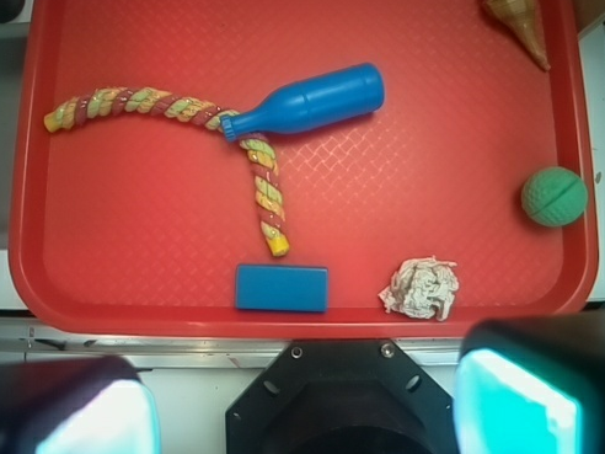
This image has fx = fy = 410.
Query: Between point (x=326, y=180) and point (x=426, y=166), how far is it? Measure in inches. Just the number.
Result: 2.9
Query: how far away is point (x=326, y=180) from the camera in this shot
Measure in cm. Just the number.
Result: 29.0
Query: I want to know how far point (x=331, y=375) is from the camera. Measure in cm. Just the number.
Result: 26.7
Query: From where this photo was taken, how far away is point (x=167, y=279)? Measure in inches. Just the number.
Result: 11.3
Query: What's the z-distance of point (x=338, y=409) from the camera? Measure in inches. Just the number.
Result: 8.8
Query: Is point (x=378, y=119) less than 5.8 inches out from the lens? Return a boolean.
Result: false
